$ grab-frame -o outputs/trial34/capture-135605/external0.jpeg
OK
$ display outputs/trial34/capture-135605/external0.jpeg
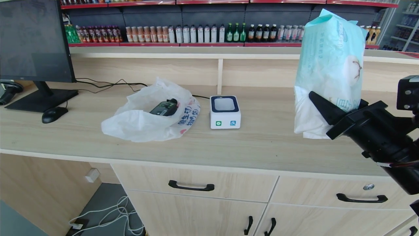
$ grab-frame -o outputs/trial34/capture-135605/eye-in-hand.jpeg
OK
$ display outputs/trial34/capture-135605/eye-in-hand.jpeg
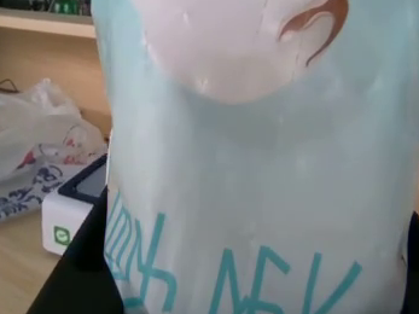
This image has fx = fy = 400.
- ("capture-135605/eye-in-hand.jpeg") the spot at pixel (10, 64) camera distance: 36 inches
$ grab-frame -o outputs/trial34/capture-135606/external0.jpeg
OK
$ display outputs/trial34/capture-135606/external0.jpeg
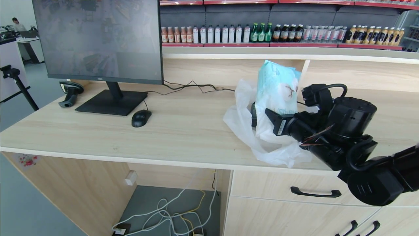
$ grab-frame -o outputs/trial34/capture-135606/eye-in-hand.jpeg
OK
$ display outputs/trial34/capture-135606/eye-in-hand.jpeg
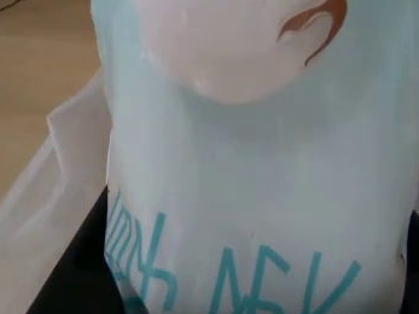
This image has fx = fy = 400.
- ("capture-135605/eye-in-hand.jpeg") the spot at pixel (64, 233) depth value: 14 inches
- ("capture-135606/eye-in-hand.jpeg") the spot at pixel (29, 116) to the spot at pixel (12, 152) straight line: 2 inches
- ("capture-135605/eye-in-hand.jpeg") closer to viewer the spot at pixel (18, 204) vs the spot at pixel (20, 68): the spot at pixel (18, 204)
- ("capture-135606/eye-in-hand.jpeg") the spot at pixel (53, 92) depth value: 16 inches
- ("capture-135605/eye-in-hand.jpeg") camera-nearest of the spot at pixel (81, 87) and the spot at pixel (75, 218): the spot at pixel (75, 218)
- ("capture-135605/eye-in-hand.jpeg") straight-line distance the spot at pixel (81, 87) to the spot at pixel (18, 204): 17 inches
